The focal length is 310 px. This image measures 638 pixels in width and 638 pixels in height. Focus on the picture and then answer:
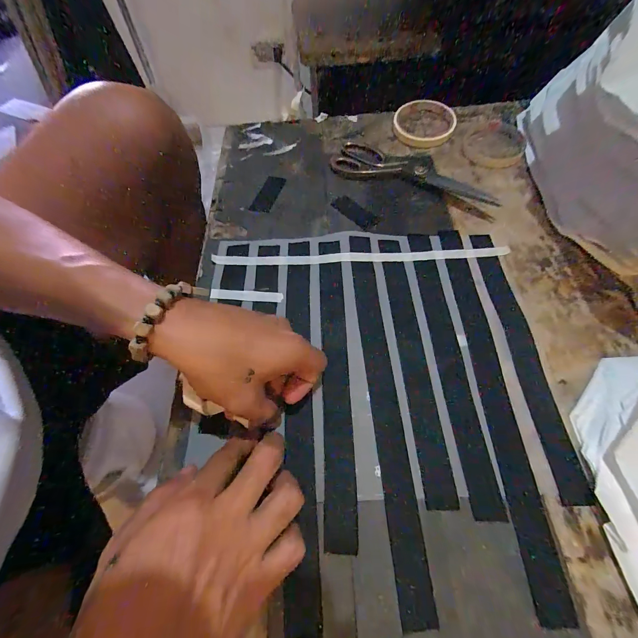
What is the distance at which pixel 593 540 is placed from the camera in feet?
0.754

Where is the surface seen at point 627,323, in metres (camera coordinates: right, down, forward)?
(0.308, 0.005, 0.309)

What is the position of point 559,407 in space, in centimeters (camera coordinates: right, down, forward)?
(21.7, 8.0, 27.8)

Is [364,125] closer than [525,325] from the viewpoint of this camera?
No

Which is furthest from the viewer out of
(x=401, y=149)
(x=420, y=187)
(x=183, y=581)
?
(x=401, y=149)

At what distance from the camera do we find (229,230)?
0.378m

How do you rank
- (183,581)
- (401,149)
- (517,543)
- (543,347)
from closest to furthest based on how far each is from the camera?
(183,581)
(517,543)
(543,347)
(401,149)

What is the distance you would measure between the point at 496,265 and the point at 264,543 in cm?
34.9

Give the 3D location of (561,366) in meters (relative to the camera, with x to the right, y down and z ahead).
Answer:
(0.233, 0.046, 0.297)

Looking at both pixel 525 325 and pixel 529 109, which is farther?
pixel 529 109

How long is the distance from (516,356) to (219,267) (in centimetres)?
32.4

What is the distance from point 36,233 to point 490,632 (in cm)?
40.1

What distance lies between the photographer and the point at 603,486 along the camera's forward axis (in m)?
0.237

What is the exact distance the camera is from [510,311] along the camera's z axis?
321 millimetres

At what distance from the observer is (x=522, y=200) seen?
39.2 centimetres

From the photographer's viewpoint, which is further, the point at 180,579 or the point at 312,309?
the point at 312,309

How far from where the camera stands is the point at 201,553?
173 millimetres

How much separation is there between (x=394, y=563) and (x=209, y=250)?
342mm

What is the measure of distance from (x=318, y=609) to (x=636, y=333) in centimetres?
37.8

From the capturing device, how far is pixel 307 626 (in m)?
0.210

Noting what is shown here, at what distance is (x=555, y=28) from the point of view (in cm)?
38.5

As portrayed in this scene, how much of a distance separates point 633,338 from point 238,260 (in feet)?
1.360

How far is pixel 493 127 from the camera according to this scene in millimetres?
458
